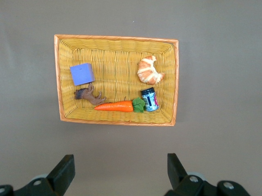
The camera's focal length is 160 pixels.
To touch the yellow basket at pixel column 116, row 38, the robot must shift its gripper 3 centimeters left, 21 centimeters up and 35 centimeters forward.
